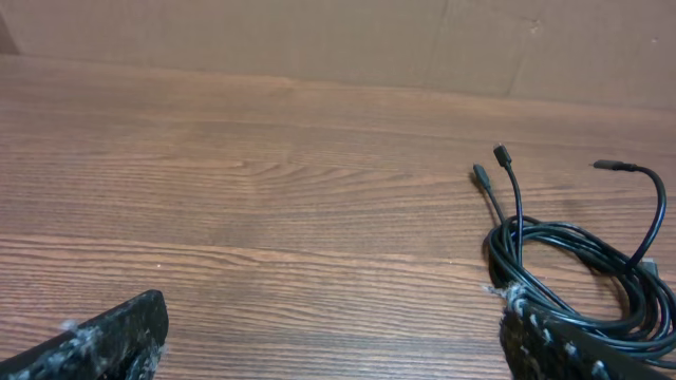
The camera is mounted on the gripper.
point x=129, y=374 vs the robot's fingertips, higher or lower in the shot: Lower
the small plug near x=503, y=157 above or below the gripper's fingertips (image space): Above
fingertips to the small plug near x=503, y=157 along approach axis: 26.0 cm
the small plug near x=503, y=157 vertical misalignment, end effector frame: 5.2 cm down
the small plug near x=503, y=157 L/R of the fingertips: Right
